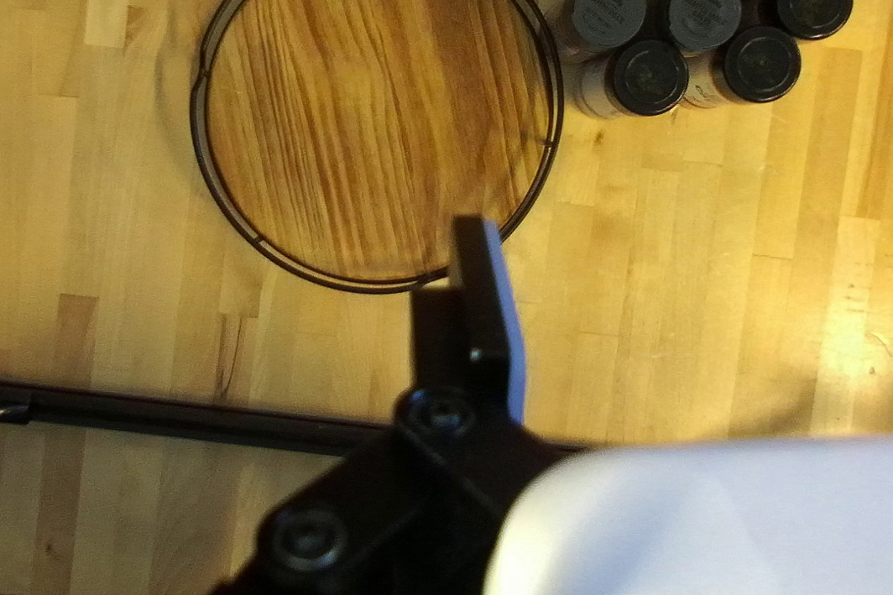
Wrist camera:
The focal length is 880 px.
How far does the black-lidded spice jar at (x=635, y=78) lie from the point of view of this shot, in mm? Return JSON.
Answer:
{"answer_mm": 499}
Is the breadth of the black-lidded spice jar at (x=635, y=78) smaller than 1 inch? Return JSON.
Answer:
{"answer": false}
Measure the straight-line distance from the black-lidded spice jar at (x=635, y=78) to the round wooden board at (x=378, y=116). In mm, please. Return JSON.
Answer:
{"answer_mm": 171}
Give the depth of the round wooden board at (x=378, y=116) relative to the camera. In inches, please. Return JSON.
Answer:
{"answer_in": 23}
